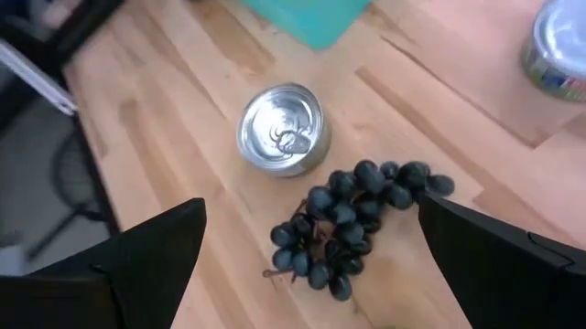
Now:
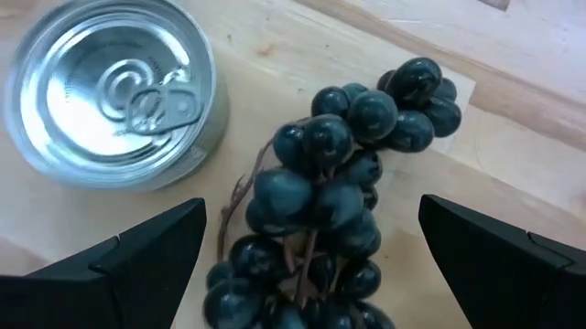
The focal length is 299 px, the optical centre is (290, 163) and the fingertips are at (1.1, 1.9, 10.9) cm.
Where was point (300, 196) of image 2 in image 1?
[326, 204]
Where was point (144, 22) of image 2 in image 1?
[300, 99]
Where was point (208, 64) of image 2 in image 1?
[317, 130]
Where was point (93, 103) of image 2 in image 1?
[268, 130]
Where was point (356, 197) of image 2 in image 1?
[351, 214]
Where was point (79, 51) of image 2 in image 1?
[270, 106]
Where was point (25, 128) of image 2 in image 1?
[241, 134]
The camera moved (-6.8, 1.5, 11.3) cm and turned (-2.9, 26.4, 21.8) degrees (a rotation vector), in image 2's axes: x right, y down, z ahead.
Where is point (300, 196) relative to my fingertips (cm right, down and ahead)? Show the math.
In image 1: (326, 204)
Lens distortion: small
With the camera's turn undone = (326, 204) rotated by (2.9, -26.4, -21.8) degrees = (198, 200)
Disparity in x = 198 - 300 = -102 px
Pixels from centre = 198 - 290 = -92 px
Depth = (focal length × move right - pixels from centre × move ahead) / disparity = (299 × (-6.8) - (-92) × 11.3) / (-102) = (-2033.2 - (-1039.6)) / (-102) = -993.6 / (-102) = 9.7 cm
Right of the camera = (x - centre x) × depth / focal length = (300 - 290) × 9.7 / 299 = 0.3 cm
Down from the camera = (y - centre y) × depth / focal length = (196 - 163) × 9.7 / 299 = 1.1 cm
From the fingertips = (right, down, depth) - fingertips = (0.3, 1.1, 9.7) - (1.1, 1.9, 10.9) = (-0.8, -0.8, -1.2) cm
If I closed now, would that point be between the fingertips? maybe
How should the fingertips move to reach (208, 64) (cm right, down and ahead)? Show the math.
In image 1: (317, 130)
Lens distortion: small
With the camera's turn undone = (317, 130) rotated by (2.9, -26.4, -21.8) degrees = (158, 131)
Disparity in y = 131 - 64 = 67 px
Pixels from centre = 131 - 163 = -32 px
Depth = (focal length × move down - pixels from centre × move ahead) / disparity = (299 × 1.5 - (-32) × 11.3) / 67 = (448.5 - (-361.6)) / 67 = 810.1 / 67 = 12.1 cm
Right of the camera = (x - centre x) × depth / focal length = (208 - 290) × 12.1 / 299 = -3.3 cm
Down from the camera = (y - centre y) × depth / focal length = (64 - 163) × 12.1 / 299 = -4.0 cm
From the fingertips = (right, down, depth) - fingertips = (-3.3, -4.0, 12.1) - (1.1, 1.9, 10.9) = (-4.4, -5.9, 1.2) cm
If I closed now, would that point be between the fingertips? no
